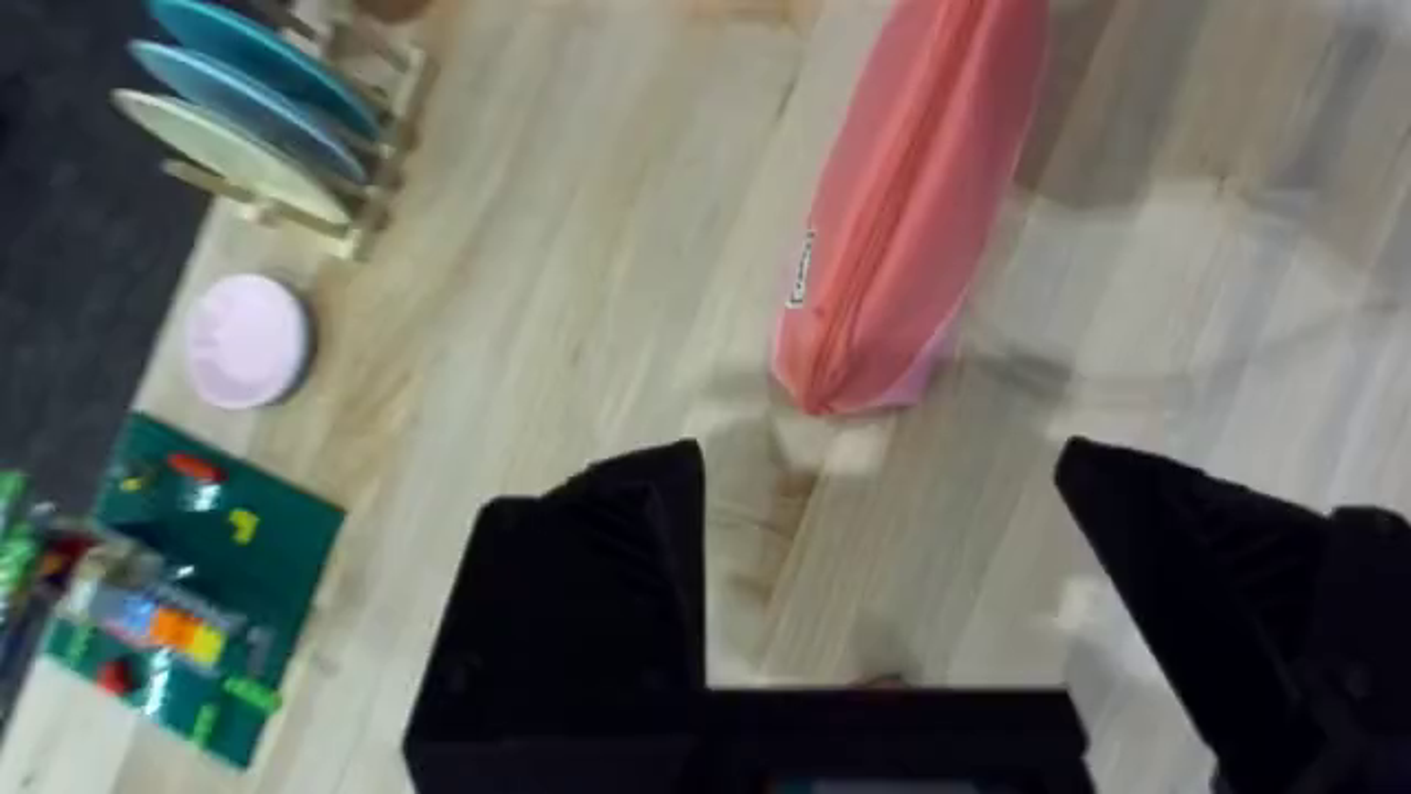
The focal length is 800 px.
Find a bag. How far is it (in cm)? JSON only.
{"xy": [885, 243], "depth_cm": 32.2}
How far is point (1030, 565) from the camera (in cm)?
38.1
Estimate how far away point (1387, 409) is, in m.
0.354
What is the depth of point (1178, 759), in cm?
36.3
